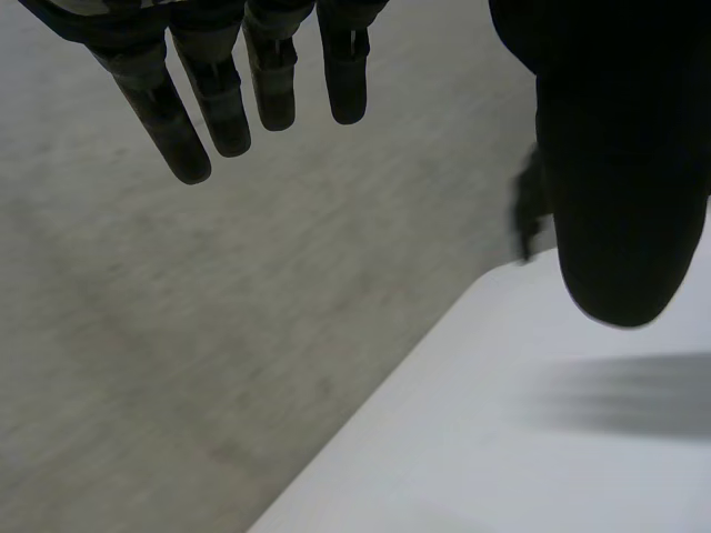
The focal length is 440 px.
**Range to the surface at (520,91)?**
1174 mm

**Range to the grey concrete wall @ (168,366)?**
644 mm

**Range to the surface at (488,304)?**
776 mm

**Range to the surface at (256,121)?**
800 mm

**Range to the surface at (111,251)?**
646 mm

